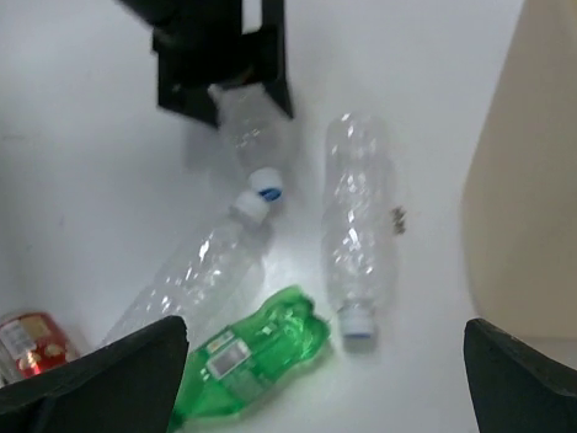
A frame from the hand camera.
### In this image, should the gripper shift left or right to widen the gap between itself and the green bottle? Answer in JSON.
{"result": "right"}

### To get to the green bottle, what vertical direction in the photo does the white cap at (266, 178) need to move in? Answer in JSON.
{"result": "down"}

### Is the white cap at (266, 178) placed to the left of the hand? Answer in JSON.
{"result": true}

